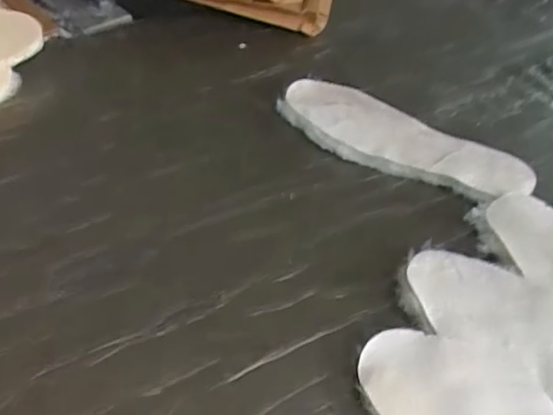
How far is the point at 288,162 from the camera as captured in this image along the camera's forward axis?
0.551 m

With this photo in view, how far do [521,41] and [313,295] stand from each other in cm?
48.7

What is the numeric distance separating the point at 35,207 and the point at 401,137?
0.356 metres

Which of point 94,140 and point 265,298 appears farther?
point 94,140

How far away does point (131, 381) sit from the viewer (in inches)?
14.85

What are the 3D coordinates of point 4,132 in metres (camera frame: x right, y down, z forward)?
(-0.284, -0.079, 0.567)

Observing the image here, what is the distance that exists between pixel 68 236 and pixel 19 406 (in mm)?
158

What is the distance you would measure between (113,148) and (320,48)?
30.2 cm

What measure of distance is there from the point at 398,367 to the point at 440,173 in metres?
0.216

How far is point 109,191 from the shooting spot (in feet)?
1.671

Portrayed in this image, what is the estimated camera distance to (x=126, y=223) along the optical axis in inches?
19.26

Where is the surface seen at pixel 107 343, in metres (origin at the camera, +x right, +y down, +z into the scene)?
(-0.123, 0.098, 0.397)

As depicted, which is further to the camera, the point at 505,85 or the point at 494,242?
the point at 505,85

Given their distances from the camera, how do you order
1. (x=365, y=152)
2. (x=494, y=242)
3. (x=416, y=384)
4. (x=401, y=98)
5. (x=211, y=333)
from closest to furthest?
(x=416, y=384) < (x=211, y=333) < (x=494, y=242) < (x=365, y=152) < (x=401, y=98)

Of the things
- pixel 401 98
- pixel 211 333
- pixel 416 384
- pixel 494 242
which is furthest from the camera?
pixel 401 98

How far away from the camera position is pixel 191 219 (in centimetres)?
48.9

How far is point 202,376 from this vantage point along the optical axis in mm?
382

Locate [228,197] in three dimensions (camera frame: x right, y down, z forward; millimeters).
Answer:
(-45, -9, 510)

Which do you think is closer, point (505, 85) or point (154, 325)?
point (154, 325)

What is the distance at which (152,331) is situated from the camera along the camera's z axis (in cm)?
40.6

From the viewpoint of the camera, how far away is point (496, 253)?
0.461 metres

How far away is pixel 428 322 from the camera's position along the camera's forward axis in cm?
40.6

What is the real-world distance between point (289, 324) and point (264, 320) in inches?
0.75
